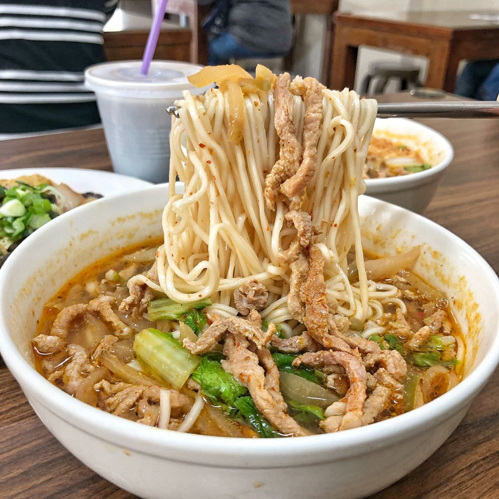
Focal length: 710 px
[INFO] camera proximity the plastic cup at <138, 112> vs the point at <69, 320>: The point at <69, 320>.
[INFO] depth of the plastic cup lid at <140, 83>: 50 centimeters.
[INFO] distance from the point at <175, 414> to the white ceramic bowl at <413, 182>: 22 centimeters.
[INFO] depth at the white ceramic bowl at <413, 182>: 45 centimeters.
